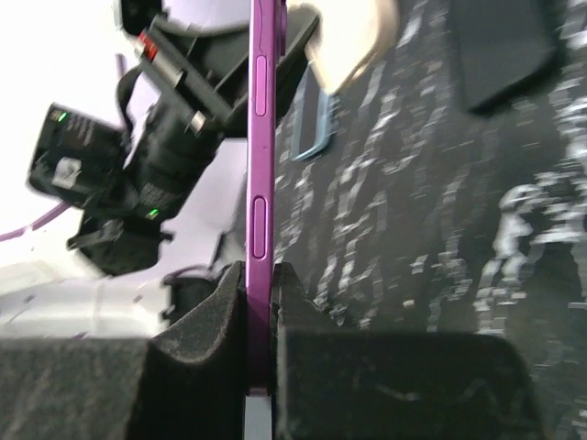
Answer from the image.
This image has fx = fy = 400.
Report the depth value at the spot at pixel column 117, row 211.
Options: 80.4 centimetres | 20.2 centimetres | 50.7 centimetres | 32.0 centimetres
32.0 centimetres
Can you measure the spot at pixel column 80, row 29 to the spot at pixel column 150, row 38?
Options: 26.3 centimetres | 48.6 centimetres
48.6 centimetres
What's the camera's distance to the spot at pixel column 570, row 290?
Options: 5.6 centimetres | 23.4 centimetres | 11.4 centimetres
23.4 centimetres
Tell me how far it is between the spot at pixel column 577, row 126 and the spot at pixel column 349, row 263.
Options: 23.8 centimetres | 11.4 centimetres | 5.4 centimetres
23.8 centimetres
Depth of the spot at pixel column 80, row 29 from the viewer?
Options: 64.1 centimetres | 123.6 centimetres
64.1 centimetres
